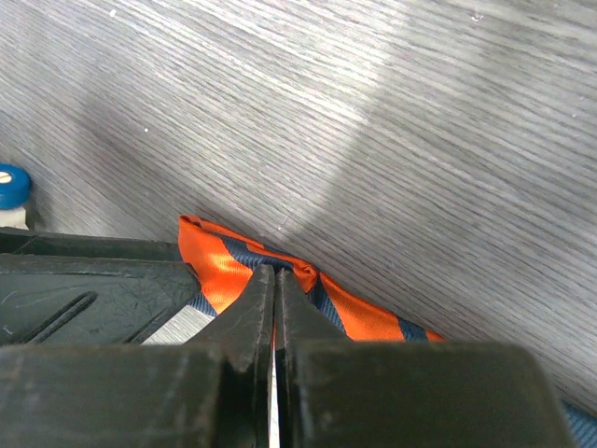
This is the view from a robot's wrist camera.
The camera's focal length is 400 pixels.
distance from camera to the surface at (27, 264)?
[A] 12 cm
[B] 22 cm
Answer: A
In this picture, how far from the camera is the surface at (312, 104)?
[A] 19 cm
[B] 29 cm
[C] 13 cm
Answer: C
Quick check: how far is the surface at (27, 264) from the surface at (173, 107)?
[A] 16 cm
[B] 8 cm
Answer: B
Hey, which is nearer the camera, the surface at (62, 104) or the surface at (451, 310)?
[A] the surface at (62, 104)
[B] the surface at (451, 310)
Answer: B
Need the farther of the surface at (376, 86) and the surface at (428, 429) from the camera.
[A] the surface at (376, 86)
[B] the surface at (428, 429)
Answer: A
